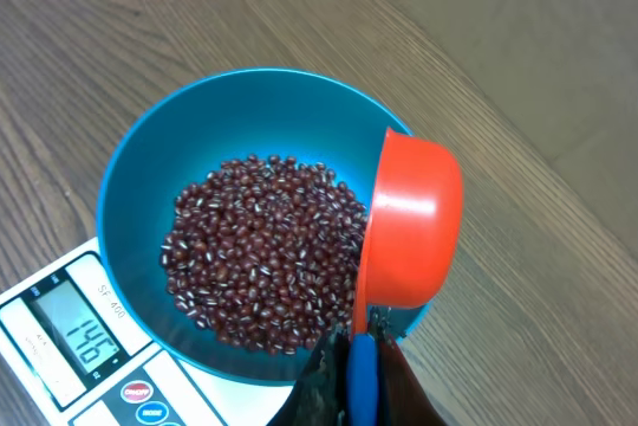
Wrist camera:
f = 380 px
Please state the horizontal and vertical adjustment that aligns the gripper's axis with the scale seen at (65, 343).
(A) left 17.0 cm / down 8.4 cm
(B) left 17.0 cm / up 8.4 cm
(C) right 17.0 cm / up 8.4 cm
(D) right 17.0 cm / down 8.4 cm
(A)
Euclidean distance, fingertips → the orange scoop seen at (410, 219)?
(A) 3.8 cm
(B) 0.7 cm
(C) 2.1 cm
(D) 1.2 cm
(A)
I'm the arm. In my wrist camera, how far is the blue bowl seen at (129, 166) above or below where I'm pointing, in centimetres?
Up 1.5 cm
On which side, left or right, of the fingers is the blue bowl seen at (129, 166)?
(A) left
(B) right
(A)
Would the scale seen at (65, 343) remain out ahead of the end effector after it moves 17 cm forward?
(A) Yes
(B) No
(B)
